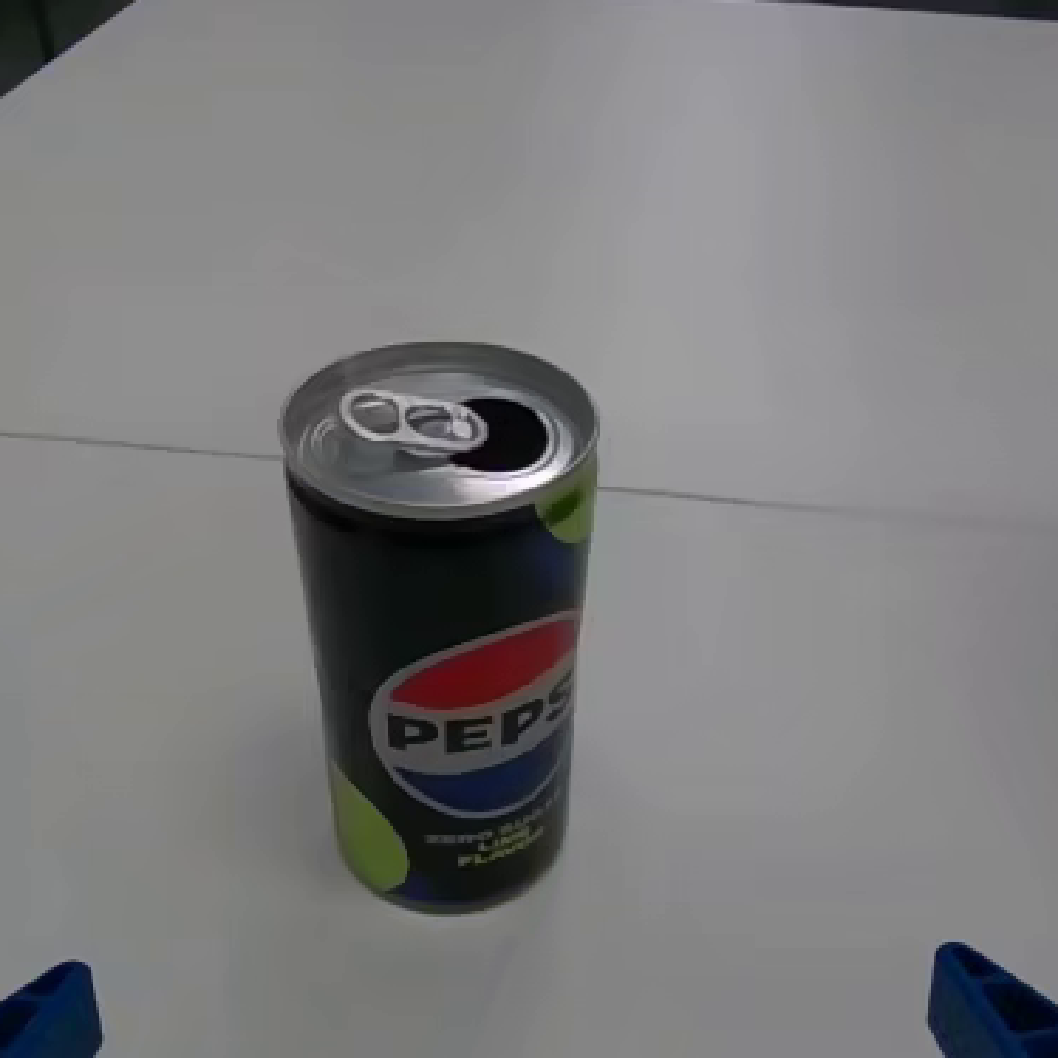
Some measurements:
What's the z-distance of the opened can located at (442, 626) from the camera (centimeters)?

17.9 cm

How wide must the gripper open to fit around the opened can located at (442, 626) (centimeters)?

4.7 cm

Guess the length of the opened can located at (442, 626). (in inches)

4.5 in

